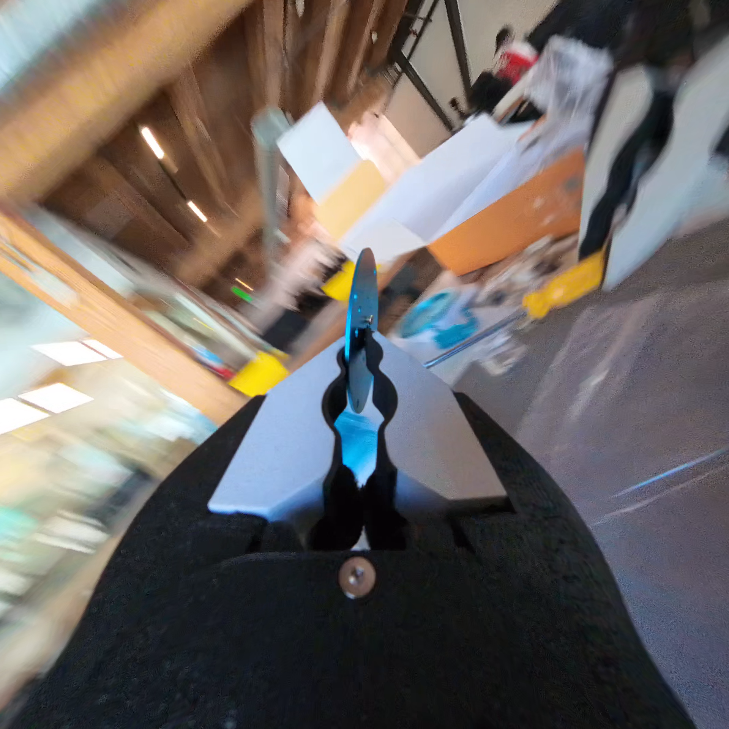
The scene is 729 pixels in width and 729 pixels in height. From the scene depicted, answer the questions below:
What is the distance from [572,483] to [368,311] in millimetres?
162

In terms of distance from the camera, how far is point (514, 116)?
8.909 ft

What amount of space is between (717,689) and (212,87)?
17.748 feet

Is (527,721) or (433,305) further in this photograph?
(433,305)

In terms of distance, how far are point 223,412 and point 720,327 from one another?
2.64m

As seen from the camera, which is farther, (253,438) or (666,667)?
(666,667)

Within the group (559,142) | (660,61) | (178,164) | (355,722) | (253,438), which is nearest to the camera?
(355,722)

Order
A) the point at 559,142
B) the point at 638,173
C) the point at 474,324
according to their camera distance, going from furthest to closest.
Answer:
the point at 559,142 > the point at 474,324 > the point at 638,173

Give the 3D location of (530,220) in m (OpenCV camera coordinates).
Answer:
(0.219, -0.190, 0.403)

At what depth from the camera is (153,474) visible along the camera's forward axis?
3775mm

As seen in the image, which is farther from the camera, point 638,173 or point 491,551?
point 638,173

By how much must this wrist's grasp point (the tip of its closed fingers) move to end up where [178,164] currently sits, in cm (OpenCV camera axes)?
(-265.5, -284.6, 421.6)

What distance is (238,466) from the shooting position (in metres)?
0.07

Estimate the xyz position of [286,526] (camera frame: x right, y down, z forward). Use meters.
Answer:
(-0.015, 0.032, 0.060)

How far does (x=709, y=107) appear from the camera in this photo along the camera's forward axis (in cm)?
13.2

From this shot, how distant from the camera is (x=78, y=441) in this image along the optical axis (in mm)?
3559

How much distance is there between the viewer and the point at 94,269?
328.4 cm

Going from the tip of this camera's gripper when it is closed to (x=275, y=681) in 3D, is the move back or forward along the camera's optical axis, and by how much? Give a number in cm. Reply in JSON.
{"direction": "back", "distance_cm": 11.3}

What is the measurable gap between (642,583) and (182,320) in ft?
17.69

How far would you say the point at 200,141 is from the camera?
3.89 meters

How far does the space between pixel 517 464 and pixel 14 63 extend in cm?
286.1

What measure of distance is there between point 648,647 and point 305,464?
0.16 m

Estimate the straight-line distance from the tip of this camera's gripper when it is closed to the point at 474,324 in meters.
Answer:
0.28

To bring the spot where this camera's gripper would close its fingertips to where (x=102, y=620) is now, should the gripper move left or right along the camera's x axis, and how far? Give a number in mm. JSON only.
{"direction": "left", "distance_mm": 41}

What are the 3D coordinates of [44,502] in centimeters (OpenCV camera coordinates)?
(-366.2, 157.8, 349.7)

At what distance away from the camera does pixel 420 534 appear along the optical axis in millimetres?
59

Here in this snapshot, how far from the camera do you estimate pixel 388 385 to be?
101mm
